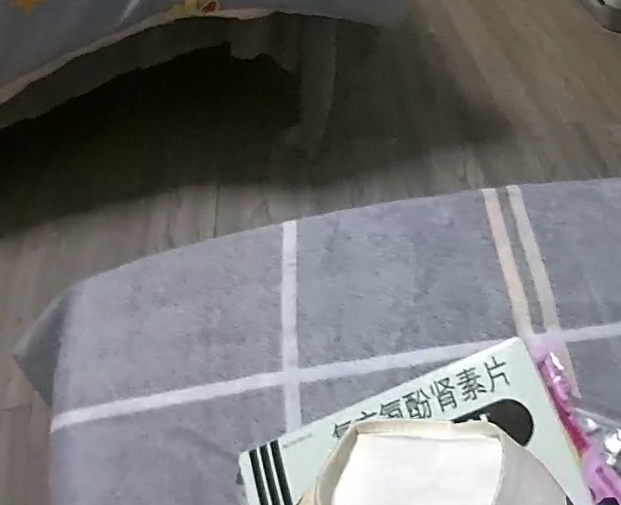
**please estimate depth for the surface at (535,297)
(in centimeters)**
25.2 centimeters

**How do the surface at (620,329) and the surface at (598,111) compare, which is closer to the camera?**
The surface at (620,329)

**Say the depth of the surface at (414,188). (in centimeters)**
63.4 centimeters

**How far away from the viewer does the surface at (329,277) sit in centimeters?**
28.0 centimeters

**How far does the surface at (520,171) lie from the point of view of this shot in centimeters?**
63.1 centimeters

